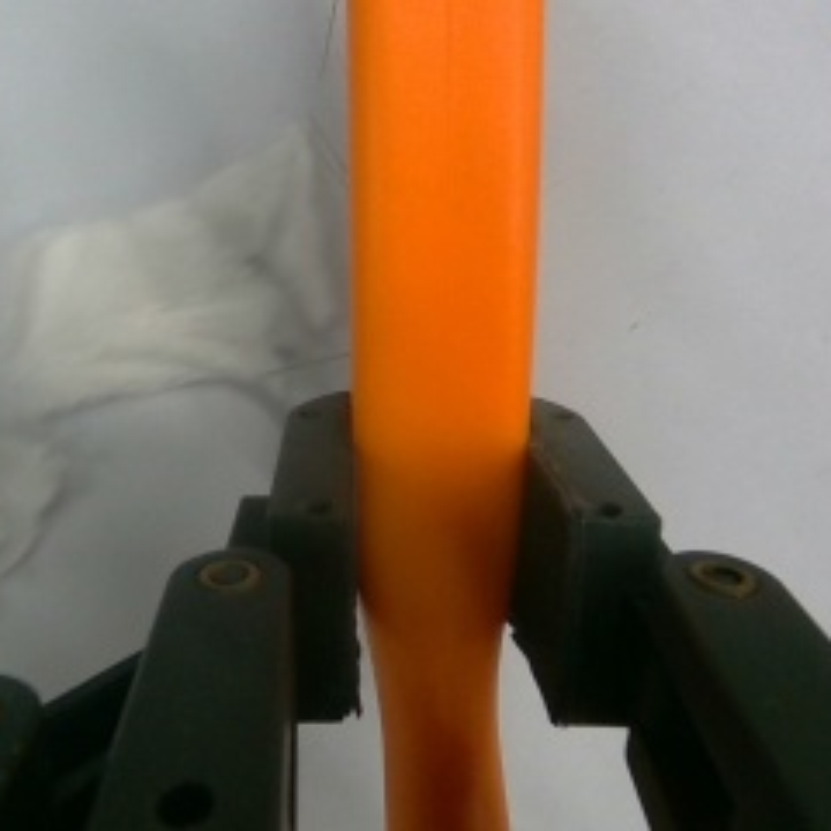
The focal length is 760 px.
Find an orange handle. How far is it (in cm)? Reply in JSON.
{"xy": [441, 53], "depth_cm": 7.7}
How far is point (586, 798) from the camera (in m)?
0.168
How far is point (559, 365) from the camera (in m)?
0.172
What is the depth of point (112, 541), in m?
0.152
